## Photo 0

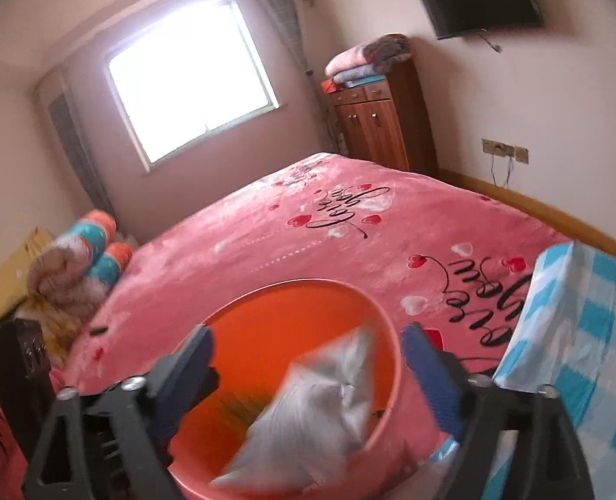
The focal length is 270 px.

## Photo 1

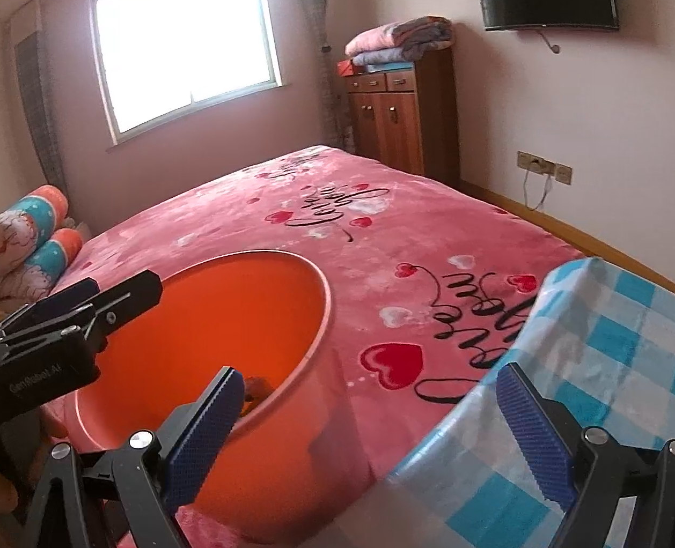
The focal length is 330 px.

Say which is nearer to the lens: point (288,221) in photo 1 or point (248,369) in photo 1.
Point (248,369) in photo 1
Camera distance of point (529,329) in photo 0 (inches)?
Roughly 8.6 in
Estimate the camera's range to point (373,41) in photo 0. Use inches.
Roughly 51.0 in
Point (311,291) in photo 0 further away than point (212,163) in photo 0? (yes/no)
No
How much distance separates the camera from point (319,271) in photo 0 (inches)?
Roughly 25.7 in
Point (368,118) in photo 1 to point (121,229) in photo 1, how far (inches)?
Roughly 69.4 in
